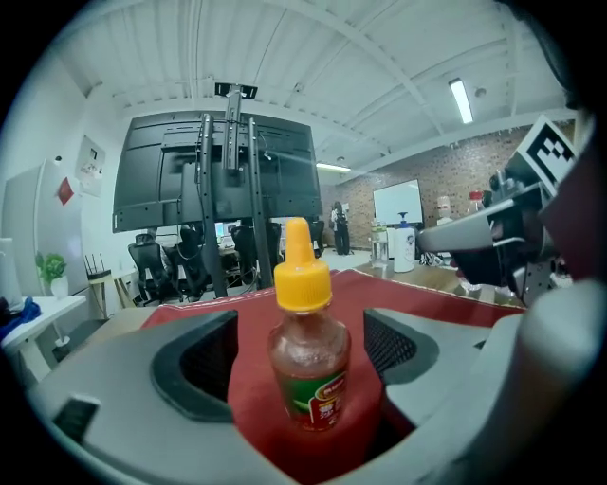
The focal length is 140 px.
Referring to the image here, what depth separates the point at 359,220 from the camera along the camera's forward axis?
479.4 cm

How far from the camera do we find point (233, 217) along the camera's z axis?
2.220 feet

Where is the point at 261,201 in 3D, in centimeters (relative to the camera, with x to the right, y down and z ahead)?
(-18.9, -18.3, 64.7)

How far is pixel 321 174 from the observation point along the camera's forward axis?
496.2cm

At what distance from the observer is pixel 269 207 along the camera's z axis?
0.775 metres

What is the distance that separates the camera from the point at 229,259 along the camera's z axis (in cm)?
260.7

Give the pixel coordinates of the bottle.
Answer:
(310,365)

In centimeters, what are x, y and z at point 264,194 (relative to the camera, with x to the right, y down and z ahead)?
(-21.0, -25.6, 77.1)

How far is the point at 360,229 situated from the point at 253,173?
475.7 cm

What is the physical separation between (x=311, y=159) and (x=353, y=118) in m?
2.676

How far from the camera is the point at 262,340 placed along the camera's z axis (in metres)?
0.212

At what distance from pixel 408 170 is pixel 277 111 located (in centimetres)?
363.3

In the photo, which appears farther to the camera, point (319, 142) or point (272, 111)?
point (319, 142)

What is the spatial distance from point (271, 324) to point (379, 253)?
47.9 cm

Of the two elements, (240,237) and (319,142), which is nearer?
(240,237)

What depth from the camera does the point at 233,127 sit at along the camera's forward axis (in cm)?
60.3

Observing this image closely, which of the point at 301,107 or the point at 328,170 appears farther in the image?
the point at 328,170

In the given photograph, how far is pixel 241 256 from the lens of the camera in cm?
158.8
